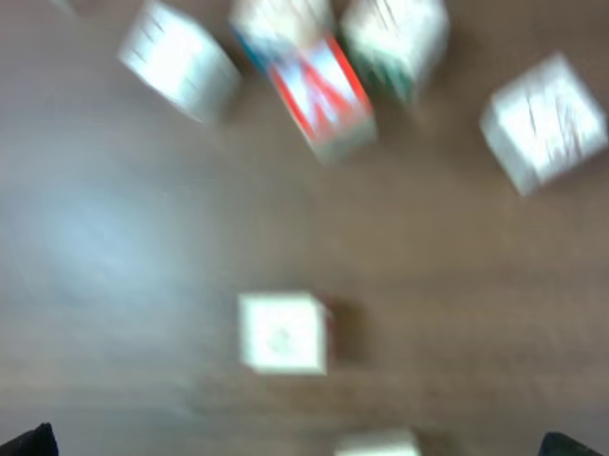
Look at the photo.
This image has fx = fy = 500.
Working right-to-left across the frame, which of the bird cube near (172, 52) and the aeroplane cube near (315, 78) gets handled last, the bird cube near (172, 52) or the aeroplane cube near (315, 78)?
the bird cube
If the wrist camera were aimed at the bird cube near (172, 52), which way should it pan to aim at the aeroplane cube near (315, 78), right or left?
right
